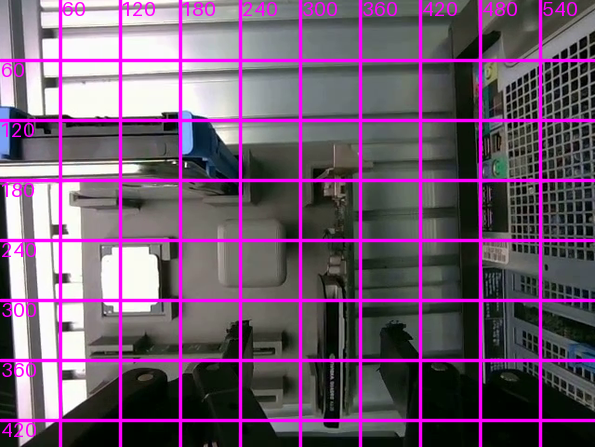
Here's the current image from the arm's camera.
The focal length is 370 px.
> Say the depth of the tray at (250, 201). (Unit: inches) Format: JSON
{"value_in": 10.1}
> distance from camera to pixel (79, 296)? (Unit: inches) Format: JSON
{"value_in": 11.8}
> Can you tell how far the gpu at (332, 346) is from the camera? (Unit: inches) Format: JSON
{"value_in": 8.7}
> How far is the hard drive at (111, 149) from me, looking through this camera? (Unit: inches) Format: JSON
{"value_in": 5.7}
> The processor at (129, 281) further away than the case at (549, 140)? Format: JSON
{"value": true}
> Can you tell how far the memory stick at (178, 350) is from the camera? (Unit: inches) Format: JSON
{"value_in": 10.9}
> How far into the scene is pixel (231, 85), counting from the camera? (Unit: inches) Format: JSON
{"value_in": 11.7}
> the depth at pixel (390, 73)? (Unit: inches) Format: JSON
{"value_in": 11.7}
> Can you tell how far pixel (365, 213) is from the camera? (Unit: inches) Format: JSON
{"value_in": 11.8}
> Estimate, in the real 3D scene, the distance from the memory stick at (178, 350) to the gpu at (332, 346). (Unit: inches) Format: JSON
{"value_in": 5.0}
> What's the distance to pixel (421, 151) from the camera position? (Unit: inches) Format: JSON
{"value_in": 11.7}
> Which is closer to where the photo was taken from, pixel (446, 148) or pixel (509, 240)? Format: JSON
{"value": "pixel (509, 240)"}
